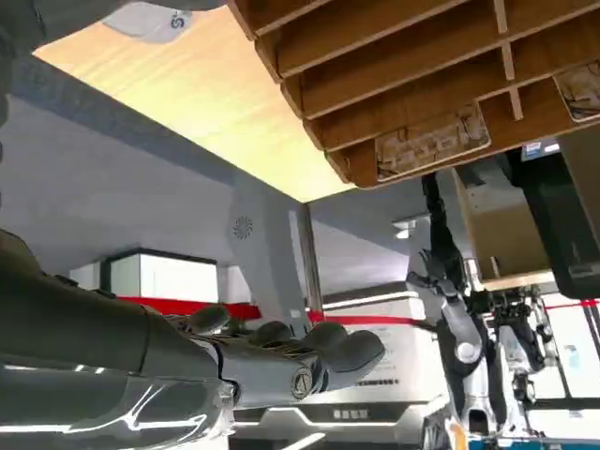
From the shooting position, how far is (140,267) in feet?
10.914

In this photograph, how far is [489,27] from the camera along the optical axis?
0.198 meters

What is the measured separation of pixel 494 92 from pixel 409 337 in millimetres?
7580

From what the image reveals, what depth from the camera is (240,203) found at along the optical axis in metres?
1.601

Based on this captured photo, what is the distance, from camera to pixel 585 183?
305 millimetres

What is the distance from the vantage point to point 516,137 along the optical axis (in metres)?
0.231

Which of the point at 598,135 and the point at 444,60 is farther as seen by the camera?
the point at 598,135

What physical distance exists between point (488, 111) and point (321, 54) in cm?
10.6

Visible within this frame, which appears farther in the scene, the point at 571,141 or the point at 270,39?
the point at 571,141

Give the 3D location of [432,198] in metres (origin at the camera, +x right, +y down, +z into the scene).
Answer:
(0.700, -0.142, 2.206)

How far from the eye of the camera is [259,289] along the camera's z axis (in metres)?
1.481

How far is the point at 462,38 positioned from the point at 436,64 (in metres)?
0.017

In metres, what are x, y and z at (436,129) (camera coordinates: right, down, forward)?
(0.071, -0.050, 0.219)

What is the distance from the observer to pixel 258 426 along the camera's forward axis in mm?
8301

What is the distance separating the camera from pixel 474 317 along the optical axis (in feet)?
6.097

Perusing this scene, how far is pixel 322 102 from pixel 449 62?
0.067 m

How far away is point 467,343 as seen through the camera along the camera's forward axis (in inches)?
68.15

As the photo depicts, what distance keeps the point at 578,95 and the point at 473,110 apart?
44 millimetres

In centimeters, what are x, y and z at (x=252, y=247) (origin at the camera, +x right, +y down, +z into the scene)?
(-18.2, 8.3, 152.8)

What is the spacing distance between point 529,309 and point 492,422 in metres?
2.707
